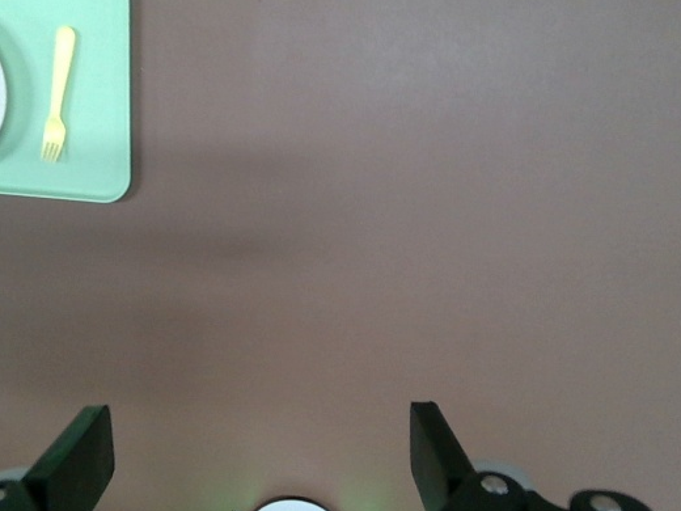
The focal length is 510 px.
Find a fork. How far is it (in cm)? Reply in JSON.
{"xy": [66, 39], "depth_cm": 57.8}
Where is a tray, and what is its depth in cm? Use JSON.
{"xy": [20, 1], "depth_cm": 57.5}
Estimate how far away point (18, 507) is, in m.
0.100
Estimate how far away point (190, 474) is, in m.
0.726
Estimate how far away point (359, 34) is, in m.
0.561
